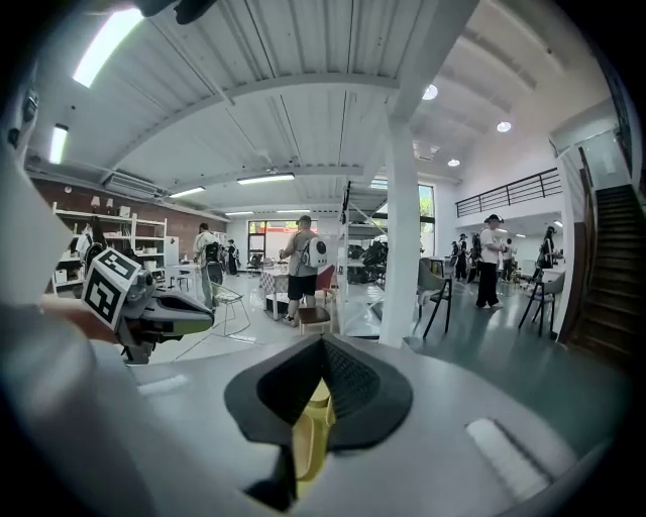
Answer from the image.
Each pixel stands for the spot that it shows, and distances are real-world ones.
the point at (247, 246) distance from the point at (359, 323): 4.29 m
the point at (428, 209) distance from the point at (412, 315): 6.15 m
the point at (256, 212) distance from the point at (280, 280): 3.24 m
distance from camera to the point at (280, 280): 2.24 m
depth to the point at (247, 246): 4.69 m
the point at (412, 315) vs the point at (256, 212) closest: the point at (412, 315)
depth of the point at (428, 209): 5.57 m
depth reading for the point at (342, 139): 1.94 m
